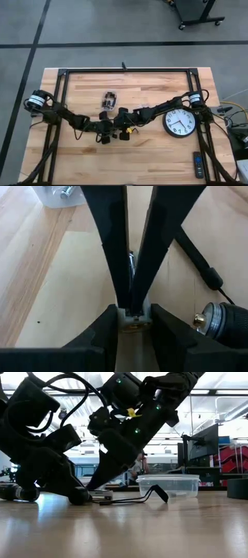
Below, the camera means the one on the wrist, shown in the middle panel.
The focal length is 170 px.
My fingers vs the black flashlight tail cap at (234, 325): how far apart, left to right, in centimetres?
In the left-right direction, the black flashlight tail cap at (234, 325) is displaced from the claw by 4.8 centimetres to the right.

